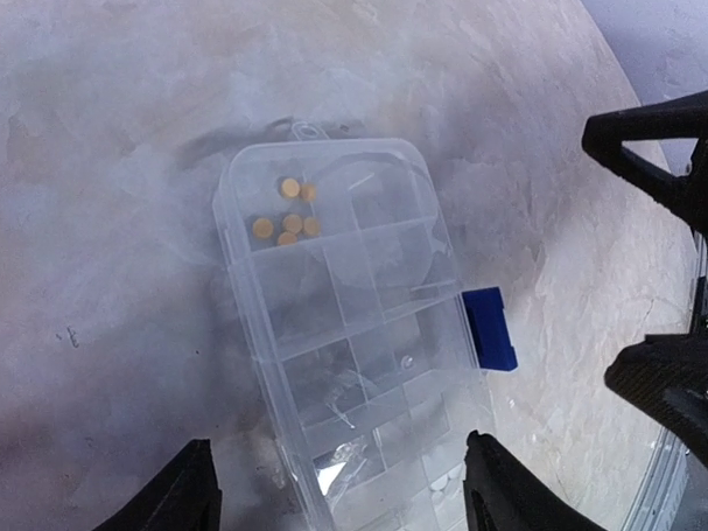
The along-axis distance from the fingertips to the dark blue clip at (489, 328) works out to 0.033 metres.
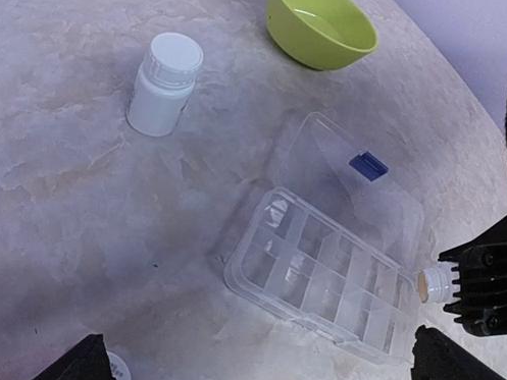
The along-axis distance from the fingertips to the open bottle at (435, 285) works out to 0.085 metres.
